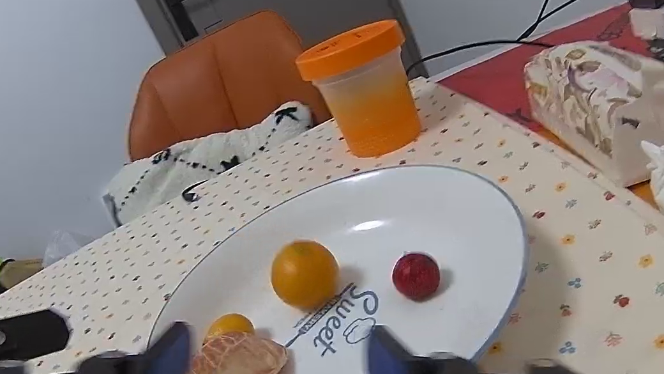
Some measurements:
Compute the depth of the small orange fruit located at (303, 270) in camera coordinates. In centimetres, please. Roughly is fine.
Around 26 centimetres
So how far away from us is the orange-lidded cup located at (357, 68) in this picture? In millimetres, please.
Around 389 millimetres
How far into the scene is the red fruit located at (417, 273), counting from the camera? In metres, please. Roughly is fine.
Around 0.23 metres
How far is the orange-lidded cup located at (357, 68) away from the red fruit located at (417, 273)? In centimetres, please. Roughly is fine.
Around 22 centimetres
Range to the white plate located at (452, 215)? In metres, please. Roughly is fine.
Around 0.26 metres
